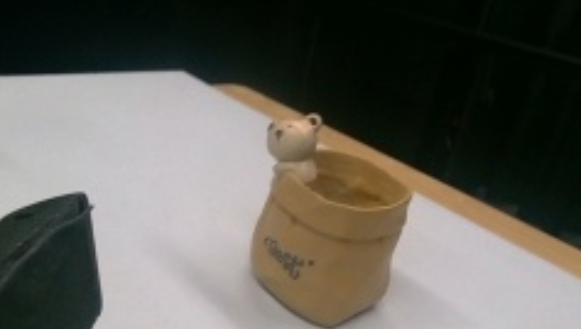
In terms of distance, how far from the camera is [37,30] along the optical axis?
4.184 ft

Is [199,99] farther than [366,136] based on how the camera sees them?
No

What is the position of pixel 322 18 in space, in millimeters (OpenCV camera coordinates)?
(96, -435, 1597)

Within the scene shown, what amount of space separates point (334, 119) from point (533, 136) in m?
0.847

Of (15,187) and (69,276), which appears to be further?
(15,187)

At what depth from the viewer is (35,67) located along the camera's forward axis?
1306 millimetres

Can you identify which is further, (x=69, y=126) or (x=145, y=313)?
(x=69, y=126)

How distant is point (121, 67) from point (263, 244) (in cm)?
126.8

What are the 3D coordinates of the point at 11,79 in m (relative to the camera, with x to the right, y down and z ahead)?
(-0.302, -0.091, 0.586)

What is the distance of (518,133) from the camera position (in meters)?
2.035

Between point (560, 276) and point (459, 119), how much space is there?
1275mm

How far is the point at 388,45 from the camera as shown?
1.589m

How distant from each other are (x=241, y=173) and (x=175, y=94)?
218 millimetres

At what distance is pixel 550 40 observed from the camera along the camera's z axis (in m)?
1.871

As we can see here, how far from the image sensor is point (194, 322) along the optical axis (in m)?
0.284

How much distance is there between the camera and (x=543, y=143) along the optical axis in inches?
77.94

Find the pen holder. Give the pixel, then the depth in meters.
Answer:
[332,241], 0.275 meters

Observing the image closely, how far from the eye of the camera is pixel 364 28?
1571mm
